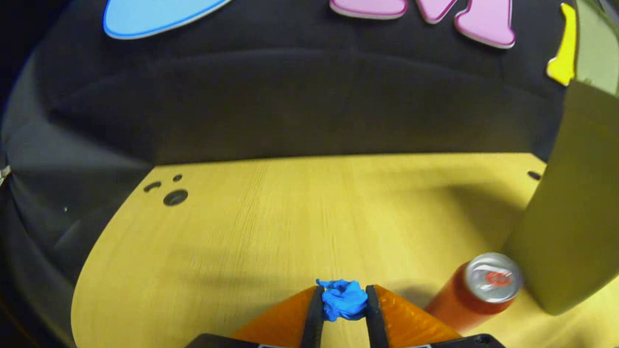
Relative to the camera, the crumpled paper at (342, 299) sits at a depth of 4.7 inches.
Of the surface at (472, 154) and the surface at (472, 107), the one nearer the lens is the surface at (472, 107).
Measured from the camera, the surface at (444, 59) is 12.5 inches away.
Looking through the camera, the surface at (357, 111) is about 15.9 inches away.
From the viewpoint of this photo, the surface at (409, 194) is 15.5 inches away.
